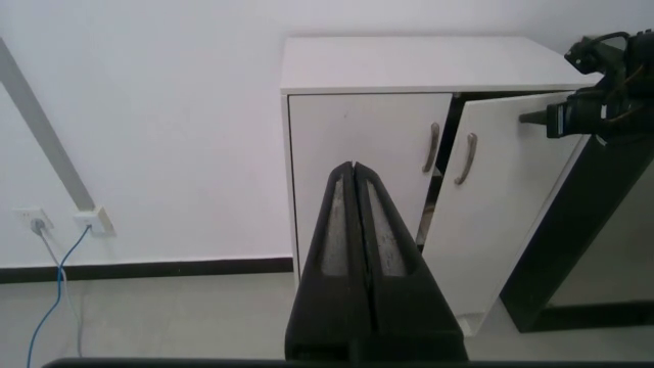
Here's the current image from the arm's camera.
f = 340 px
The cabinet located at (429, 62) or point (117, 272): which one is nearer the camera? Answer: the cabinet located at (429, 62)
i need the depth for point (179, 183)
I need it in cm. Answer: 74.7cm
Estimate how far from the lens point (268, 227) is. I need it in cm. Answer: 84.9cm
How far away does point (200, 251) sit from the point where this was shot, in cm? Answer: 88.4cm
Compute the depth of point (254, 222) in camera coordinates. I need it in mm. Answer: 835mm
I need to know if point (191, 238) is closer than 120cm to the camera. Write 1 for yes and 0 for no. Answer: 1
